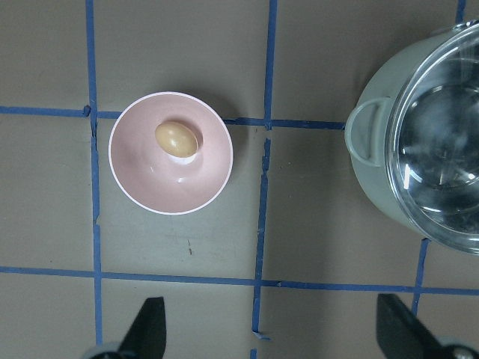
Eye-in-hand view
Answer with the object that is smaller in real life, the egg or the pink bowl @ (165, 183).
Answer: the egg
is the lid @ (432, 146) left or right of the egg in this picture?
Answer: right
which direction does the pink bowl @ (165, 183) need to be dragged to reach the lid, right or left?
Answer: right
